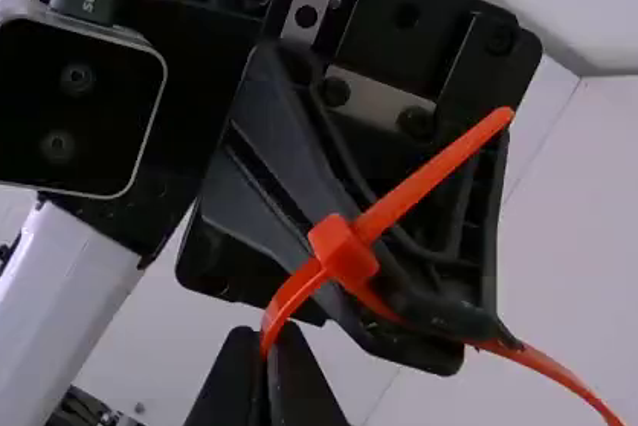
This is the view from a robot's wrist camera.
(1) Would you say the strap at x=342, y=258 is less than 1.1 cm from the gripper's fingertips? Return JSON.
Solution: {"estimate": false}
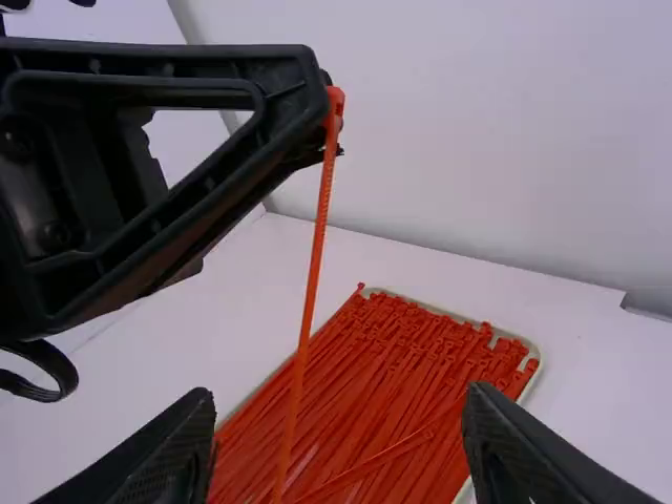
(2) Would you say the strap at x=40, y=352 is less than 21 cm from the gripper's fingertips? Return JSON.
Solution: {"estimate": true}
